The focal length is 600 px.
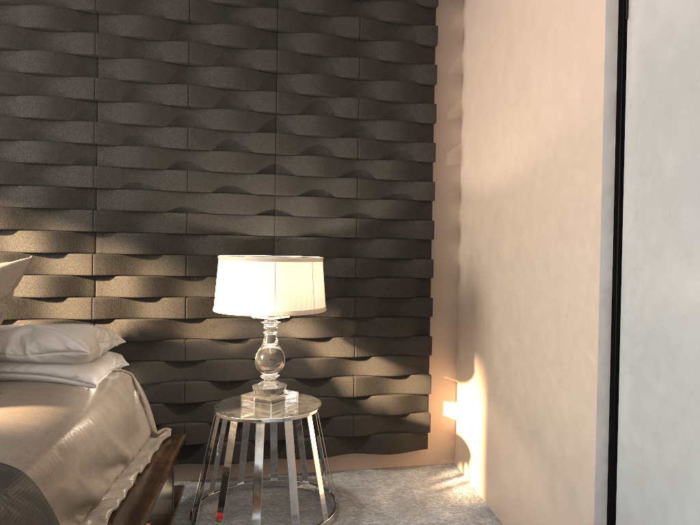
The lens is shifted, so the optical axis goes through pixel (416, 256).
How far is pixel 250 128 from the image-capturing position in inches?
114

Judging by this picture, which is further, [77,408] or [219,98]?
[219,98]

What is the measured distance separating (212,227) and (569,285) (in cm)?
174

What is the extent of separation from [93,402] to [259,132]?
139 centimetres

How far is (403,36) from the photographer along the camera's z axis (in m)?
3.07

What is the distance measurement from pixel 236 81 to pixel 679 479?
2.46 m

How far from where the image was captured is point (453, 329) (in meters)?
3.22

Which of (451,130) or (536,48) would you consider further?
(451,130)

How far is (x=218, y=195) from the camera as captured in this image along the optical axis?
2.85m

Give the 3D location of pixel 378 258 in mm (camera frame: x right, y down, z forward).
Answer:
(-191, 8, 3043)

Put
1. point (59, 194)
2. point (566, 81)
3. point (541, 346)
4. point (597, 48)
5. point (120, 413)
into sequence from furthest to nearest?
1. point (59, 194)
2. point (120, 413)
3. point (541, 346)
4. point (566, 81)
5. point (597, 48)

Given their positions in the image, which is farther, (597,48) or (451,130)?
(451,130)

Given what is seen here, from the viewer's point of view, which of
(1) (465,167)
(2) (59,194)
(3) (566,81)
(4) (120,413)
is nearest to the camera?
(3) (566,81)

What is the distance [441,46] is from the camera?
3.18 meters

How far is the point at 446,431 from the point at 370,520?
794 mm

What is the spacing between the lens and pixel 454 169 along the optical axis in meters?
3.21

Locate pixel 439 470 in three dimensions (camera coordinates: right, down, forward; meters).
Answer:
(0.12, 1.11, 3.12)

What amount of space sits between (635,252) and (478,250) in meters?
1.24

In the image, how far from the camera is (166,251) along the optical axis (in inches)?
111

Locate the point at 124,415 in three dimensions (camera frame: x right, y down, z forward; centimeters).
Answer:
(-114, 62, 236)

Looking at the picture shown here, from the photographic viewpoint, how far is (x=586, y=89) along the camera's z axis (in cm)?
187

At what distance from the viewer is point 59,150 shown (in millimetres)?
2688

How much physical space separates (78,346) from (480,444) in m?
1.76
